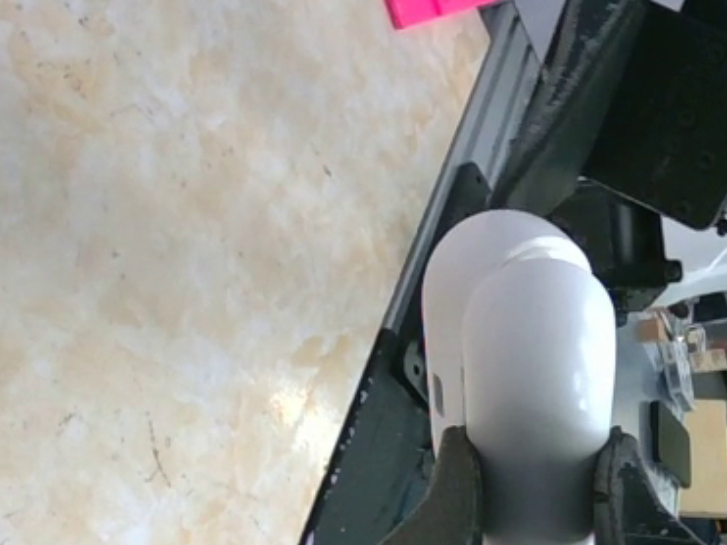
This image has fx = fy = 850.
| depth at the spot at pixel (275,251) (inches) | 17.6 |
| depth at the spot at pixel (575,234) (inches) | 19.2 |
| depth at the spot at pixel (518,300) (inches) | 4.8 |
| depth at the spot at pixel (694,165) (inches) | 8.5 |
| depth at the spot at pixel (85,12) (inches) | 14.9 |
